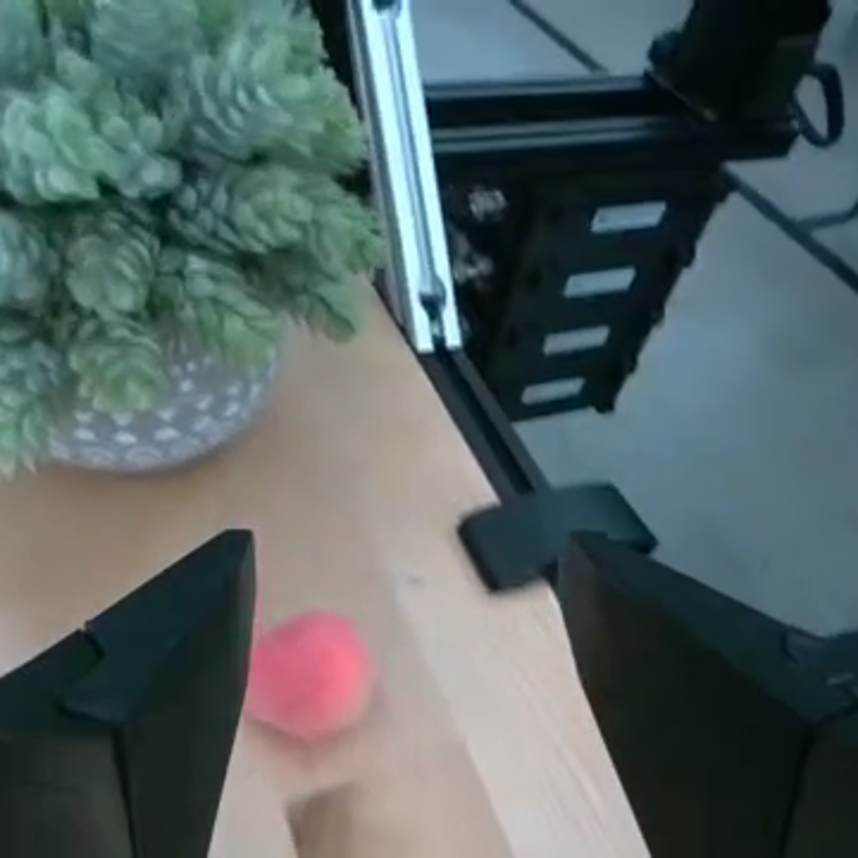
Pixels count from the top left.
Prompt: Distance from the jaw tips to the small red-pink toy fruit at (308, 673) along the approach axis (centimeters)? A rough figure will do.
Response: 5

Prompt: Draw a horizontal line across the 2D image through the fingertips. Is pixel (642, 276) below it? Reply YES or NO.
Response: NO

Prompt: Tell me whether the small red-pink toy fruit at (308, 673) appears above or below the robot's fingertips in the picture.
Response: below

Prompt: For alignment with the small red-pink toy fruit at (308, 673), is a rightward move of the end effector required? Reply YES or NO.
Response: NO

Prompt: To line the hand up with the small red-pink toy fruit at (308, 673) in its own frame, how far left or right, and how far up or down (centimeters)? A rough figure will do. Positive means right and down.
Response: (-2, 6)

